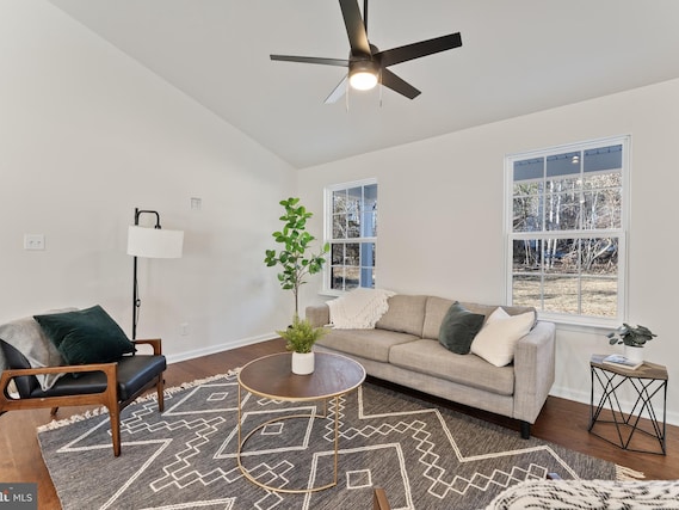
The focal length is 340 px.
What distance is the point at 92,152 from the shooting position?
3311 millimetres

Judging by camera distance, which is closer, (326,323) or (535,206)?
(535,206)

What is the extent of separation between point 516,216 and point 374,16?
85.0 inches

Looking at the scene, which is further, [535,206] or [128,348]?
[535,206]

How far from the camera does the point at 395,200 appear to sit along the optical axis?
410cm

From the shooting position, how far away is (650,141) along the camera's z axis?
8.55ft

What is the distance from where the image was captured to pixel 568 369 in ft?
9.73

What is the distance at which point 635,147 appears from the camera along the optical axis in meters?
2.67

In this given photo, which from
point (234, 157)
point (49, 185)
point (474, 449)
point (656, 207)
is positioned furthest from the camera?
point (234, 157)

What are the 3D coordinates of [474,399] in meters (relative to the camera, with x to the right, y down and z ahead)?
(1.00, 1.07, 2.55)

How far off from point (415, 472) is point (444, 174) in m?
2.80

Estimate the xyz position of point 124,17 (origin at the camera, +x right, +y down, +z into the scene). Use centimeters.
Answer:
(-192, -212, 304)

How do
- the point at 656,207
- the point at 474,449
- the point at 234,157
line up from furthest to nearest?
the point at 234,157 → the point at 656,207 → the point at 474,449

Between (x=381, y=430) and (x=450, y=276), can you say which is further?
(x=450, y=276)

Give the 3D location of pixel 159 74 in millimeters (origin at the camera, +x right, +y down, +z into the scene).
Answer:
(-1968, -1967, 3718)

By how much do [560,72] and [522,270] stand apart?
167cm

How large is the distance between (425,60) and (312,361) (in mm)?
2460

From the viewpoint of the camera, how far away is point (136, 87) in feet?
11.8

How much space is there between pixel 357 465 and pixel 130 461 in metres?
1.36

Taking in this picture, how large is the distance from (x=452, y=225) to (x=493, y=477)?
2318 mm

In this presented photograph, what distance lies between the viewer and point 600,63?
8.08 feet

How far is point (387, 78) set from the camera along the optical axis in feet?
6.80

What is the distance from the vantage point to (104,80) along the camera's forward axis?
11.0 ft
